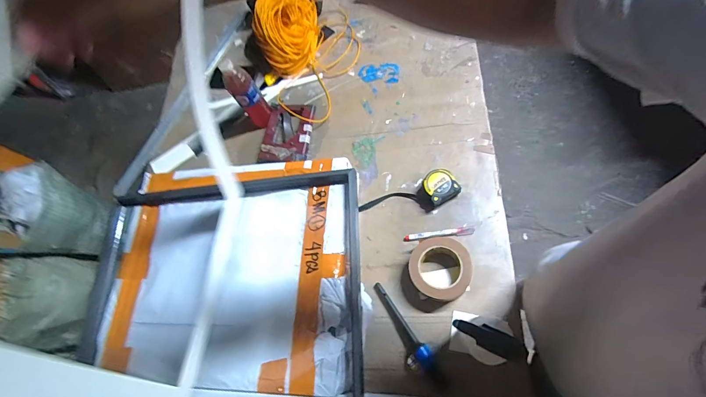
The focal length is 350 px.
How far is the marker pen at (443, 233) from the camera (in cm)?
71.9
